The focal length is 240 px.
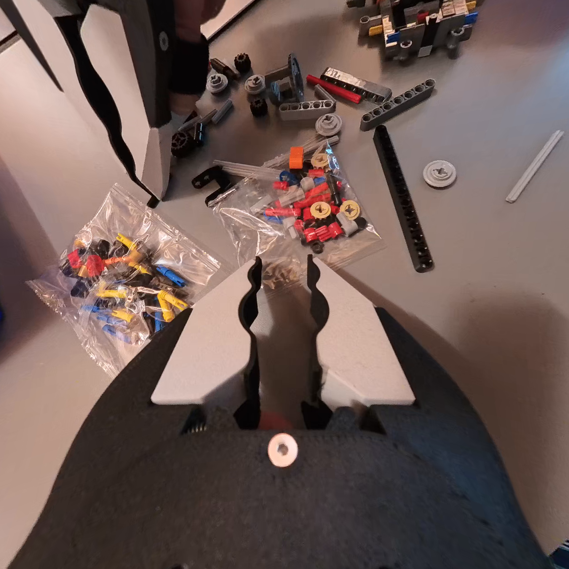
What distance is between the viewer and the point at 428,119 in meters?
0.165

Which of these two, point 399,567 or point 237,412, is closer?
point 399,567

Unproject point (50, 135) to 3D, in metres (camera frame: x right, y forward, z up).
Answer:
(-0.214, 0.219, 0.137)

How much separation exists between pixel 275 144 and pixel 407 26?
4.91 inches

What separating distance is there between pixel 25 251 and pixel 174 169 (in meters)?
0.136

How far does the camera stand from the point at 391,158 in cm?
15.6

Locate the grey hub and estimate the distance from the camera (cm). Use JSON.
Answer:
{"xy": [439, 174], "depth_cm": 15.1}

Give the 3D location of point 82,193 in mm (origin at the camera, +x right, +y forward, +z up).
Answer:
(-166, 197, 75)

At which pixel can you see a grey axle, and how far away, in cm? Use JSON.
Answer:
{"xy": [535, 166], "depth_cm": 14.3}

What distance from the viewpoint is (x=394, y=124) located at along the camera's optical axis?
168 millimetres

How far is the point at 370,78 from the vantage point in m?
0.181

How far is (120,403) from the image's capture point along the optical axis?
61 mm

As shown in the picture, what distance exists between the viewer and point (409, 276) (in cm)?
14.3

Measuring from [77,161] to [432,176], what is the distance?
0.918 feet

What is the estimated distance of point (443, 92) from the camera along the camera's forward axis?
0.168m

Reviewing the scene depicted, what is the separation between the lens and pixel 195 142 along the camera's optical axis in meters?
0.186

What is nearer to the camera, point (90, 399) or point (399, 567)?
point (399, 567)

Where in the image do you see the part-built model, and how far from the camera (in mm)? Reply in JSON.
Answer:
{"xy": [421, 28], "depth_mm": 162}

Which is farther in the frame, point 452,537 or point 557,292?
point 557,292

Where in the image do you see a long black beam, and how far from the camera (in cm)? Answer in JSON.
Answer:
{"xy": [403, 200], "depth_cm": 14.8}

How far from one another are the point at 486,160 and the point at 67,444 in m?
0.319
